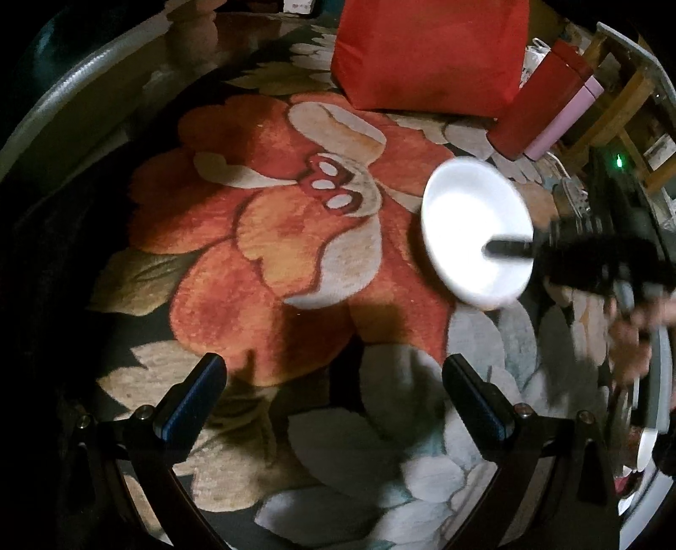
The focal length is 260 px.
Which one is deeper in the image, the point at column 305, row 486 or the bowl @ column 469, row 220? the bowl @ column 469, row 220
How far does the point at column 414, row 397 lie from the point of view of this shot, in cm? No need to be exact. about 16 centimetres
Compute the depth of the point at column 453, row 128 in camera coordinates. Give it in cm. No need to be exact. about 29 centimetres
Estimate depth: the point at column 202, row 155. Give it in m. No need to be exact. about 0.19 metres
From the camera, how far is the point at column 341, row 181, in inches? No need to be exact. about 8 inches
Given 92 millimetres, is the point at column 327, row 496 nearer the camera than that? no
